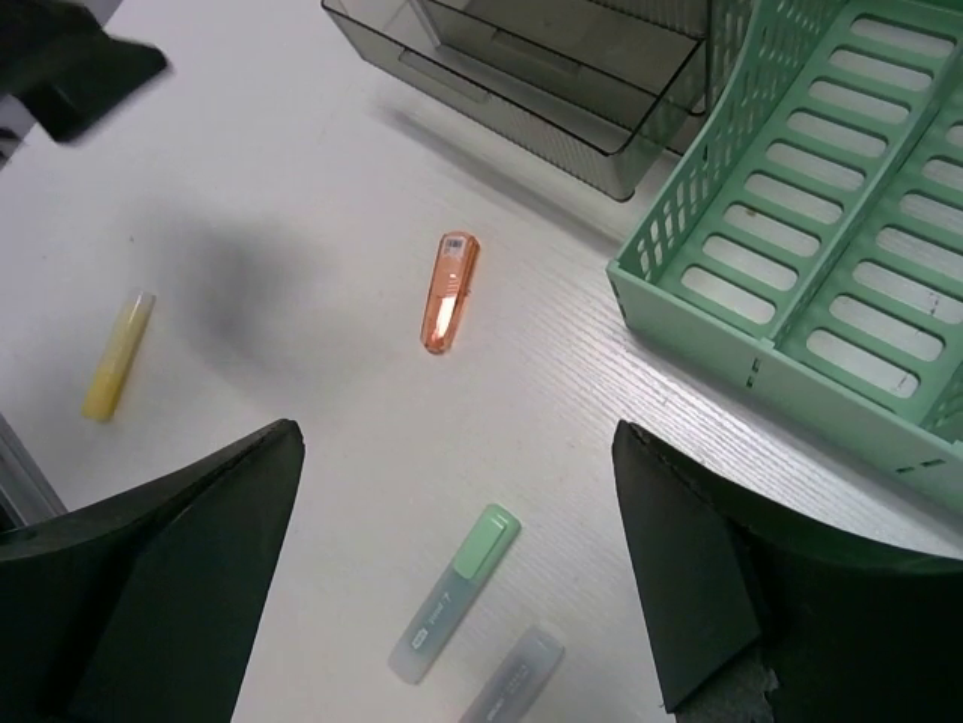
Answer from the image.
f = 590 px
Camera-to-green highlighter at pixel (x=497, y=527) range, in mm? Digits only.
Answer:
353
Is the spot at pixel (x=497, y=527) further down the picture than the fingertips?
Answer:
yes
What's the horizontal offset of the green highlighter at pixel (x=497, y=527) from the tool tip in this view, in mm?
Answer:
15 to the right
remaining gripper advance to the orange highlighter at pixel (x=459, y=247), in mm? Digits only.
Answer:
243
